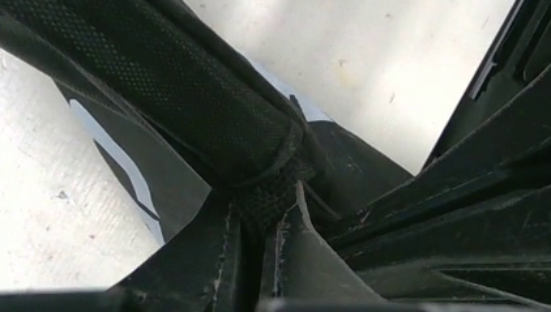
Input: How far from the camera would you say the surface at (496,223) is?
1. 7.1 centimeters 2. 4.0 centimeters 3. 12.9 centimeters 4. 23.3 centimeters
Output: 3
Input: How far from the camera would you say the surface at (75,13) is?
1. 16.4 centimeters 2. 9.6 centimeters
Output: 2
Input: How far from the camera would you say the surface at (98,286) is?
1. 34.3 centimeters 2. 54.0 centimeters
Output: 1
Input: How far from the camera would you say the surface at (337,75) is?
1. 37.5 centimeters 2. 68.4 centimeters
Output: 1
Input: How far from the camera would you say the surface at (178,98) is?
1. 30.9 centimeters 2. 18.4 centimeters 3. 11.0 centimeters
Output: 3
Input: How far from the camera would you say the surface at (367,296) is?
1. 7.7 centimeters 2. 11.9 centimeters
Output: 1
